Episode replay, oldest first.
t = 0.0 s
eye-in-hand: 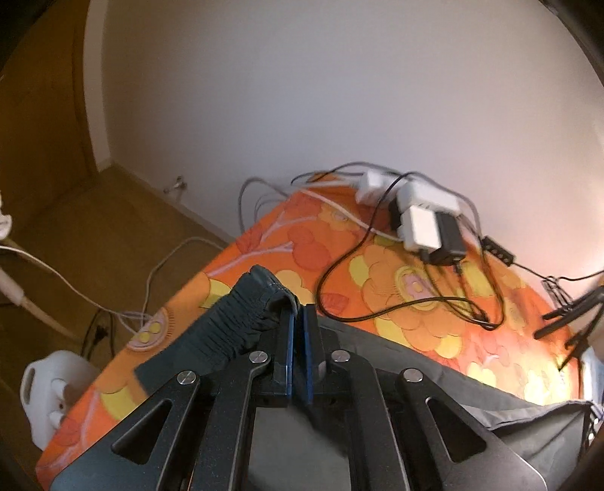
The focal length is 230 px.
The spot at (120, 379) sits 120 millimeters from the camera.
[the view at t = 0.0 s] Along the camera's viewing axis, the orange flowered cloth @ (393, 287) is 229 millimeters out.
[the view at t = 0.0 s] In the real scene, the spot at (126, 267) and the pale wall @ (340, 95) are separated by 693 millimeters, point to point.
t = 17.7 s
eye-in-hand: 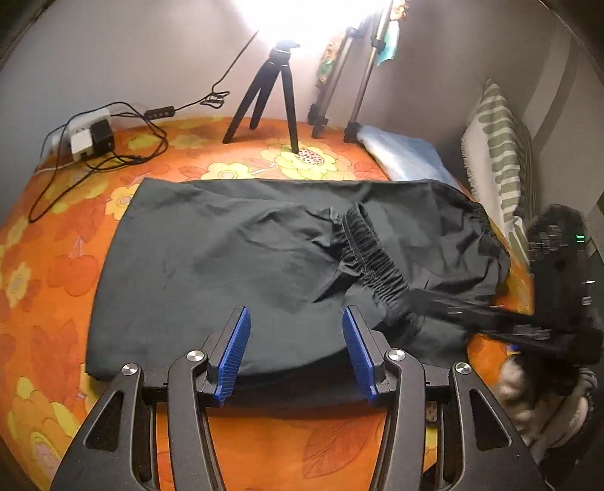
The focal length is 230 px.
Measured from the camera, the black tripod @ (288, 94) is 301 millimeters away.
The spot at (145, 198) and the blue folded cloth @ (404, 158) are 464 millimeters apart.
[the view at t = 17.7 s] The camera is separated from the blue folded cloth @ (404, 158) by 419 millimeters.
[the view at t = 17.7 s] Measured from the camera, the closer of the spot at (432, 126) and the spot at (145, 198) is the spot at (145, 198).
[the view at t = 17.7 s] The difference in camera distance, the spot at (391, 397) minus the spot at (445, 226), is -265 millimeters.
